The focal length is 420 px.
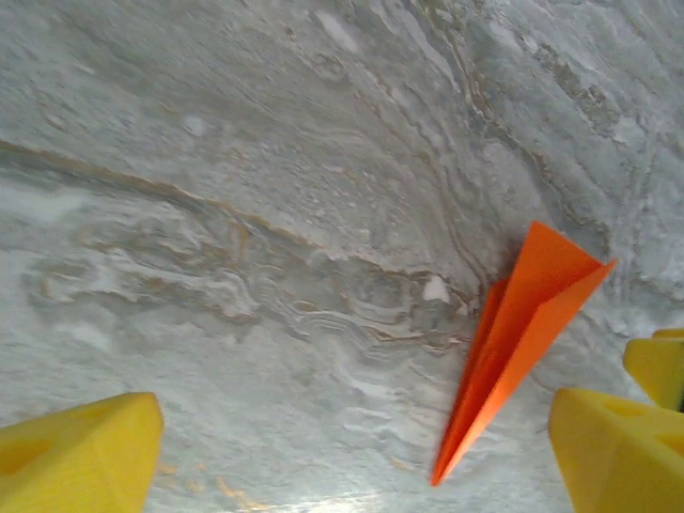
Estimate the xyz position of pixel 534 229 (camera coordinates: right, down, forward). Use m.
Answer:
(0.144, -0.021, 0.321)

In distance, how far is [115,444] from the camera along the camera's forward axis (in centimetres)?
7.7

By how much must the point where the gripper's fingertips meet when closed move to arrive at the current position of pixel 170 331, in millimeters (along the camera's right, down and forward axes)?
(-89, 2, 114)

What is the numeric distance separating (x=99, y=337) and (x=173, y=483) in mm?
79

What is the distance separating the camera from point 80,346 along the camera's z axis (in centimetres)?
18.9

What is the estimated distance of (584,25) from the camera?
0.39 metres

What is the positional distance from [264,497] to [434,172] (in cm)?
22.5

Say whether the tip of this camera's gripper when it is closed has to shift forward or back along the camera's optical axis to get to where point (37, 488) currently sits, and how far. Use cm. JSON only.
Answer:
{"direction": "back", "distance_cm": 3.4}

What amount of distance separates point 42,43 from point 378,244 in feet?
0.65

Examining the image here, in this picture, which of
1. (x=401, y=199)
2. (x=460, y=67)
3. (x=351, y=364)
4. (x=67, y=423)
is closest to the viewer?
(x=67, y=423)

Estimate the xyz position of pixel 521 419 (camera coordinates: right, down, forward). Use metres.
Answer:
(0.130, 0.121, 0.310)

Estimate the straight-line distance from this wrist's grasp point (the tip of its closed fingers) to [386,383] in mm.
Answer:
175

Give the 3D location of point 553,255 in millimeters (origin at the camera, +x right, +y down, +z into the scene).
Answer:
(159, -1, 322)

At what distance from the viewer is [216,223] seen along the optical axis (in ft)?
0.73

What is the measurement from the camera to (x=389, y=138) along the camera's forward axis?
277 mm

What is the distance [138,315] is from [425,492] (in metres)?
0.20

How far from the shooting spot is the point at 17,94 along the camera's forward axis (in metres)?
0.19

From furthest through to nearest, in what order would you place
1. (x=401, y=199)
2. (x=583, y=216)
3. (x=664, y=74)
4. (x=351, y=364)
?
(x=664, y=74)
(x=583, y=216)
(x=401, y=199)
(x=351, y=364)

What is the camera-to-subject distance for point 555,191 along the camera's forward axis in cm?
35.0

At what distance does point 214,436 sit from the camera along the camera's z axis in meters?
0.21

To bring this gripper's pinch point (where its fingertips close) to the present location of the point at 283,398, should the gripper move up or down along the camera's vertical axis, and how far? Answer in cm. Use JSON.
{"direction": "down", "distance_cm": 4.2}

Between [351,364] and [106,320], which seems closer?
[106,320]

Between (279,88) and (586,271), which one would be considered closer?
(279,88)

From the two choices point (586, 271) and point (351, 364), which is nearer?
point (351, 364)

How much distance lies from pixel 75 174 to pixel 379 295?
174 millimetres

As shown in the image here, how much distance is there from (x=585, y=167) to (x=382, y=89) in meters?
0.21

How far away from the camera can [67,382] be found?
0.18m
